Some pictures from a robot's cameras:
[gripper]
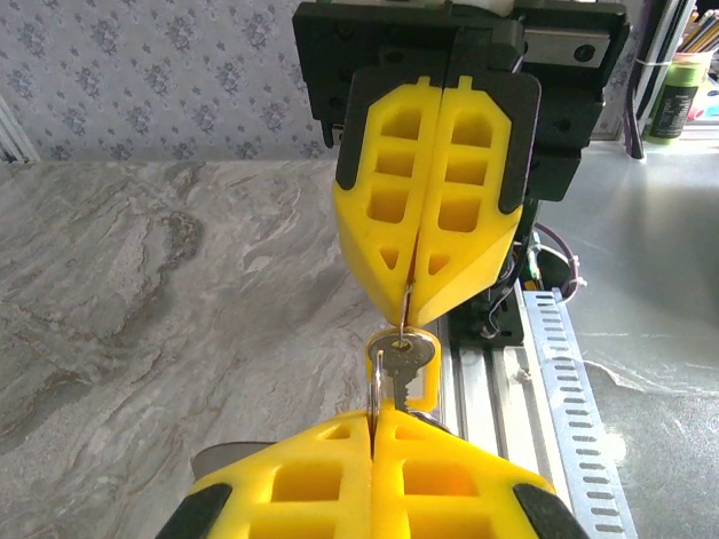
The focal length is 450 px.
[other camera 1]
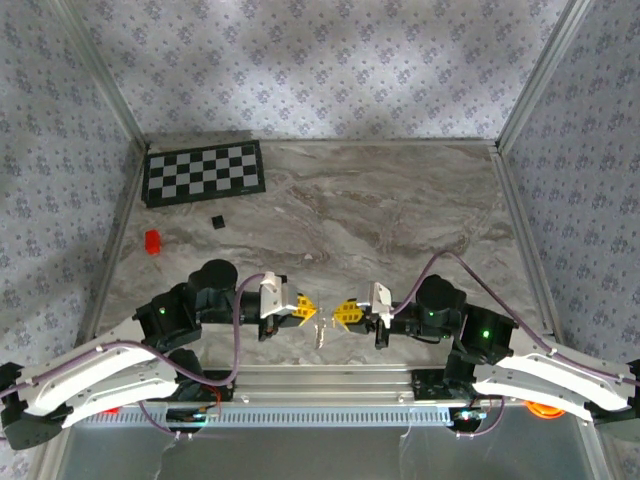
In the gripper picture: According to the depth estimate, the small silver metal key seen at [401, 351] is 115 mm from the camera.
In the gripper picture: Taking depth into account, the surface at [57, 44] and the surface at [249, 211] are 414 mm apart.
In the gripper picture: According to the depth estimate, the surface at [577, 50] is 136 mm from the camera.
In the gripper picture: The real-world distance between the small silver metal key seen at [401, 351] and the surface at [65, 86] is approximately 840 mm.
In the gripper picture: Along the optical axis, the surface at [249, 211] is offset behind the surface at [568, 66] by 459 mm.
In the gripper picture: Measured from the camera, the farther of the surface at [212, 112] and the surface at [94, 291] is the surface at [212, 112].
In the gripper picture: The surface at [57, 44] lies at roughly 677 mm from the camera.
